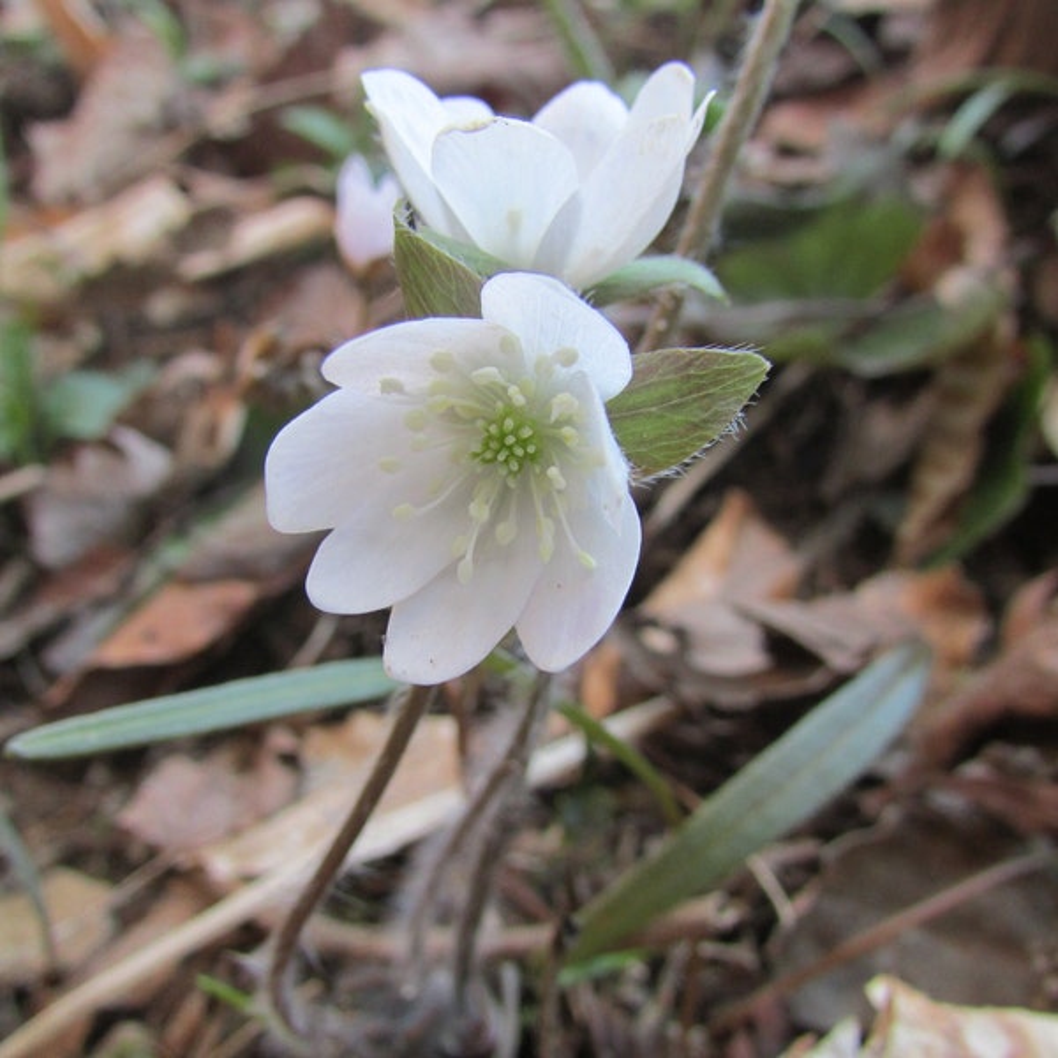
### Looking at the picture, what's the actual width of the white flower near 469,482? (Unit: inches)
0.9 in.

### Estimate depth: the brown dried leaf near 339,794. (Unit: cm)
13.0 cm.

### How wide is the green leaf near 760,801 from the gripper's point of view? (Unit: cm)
0.5 cm.

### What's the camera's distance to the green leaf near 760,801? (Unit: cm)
11.1 cm.

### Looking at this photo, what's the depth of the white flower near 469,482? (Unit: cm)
9.2 cm.

